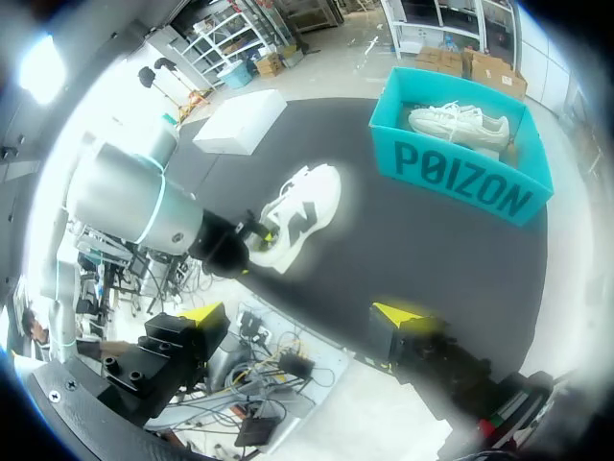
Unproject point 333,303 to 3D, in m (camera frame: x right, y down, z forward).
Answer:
(0.068, 0.149, 0.403)

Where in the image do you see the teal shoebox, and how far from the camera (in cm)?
[460,183], 30.7 cm

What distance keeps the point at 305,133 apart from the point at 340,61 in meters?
2.709

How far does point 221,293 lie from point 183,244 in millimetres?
1436

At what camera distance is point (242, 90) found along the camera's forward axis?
117.59 inches

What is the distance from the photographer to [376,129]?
324 millimetres

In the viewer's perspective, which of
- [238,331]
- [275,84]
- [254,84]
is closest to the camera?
[238,331]

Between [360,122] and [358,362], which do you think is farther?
[358,362]

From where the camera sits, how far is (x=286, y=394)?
0.824 meters

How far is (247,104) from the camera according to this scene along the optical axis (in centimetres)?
68.3

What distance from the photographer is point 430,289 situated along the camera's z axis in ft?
1.074

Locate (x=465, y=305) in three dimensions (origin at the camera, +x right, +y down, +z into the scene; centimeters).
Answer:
(32.5, 14.3, 28.0)

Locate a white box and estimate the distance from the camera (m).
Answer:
(239, 120), 0.648 m

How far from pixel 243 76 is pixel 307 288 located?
161.31 inches

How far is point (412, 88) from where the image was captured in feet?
1.314

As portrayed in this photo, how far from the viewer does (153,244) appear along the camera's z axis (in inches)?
8.22

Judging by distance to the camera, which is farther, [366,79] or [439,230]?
[366,79]

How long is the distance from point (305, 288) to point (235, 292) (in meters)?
1.167

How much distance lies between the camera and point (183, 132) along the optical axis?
4.063ft
